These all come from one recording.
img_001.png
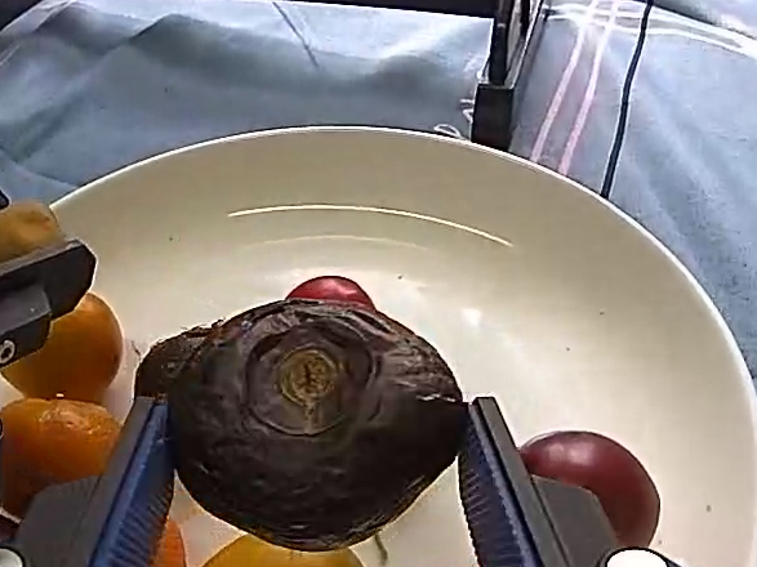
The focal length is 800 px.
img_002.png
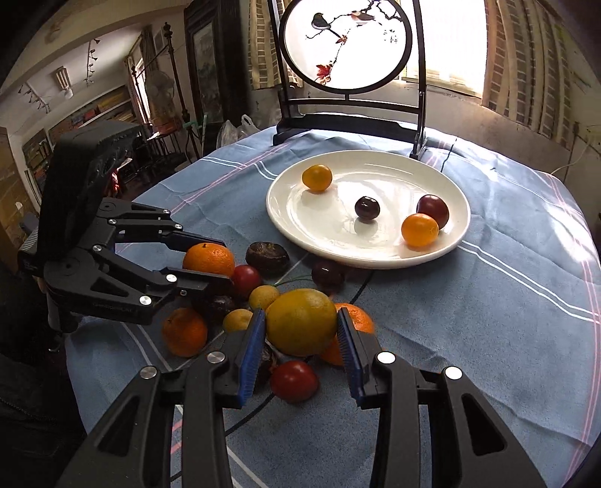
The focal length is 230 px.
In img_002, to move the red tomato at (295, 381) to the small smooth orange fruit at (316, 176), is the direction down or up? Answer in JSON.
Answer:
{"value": "up"}
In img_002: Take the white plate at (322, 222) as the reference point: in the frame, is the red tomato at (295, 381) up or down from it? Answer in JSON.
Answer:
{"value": "down"}
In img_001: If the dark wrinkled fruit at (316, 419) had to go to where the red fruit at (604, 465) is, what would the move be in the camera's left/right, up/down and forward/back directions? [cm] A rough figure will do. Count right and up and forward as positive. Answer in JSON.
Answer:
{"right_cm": 7, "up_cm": -3, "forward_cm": 6}
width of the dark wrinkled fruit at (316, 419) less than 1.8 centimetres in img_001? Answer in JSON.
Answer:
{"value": false}
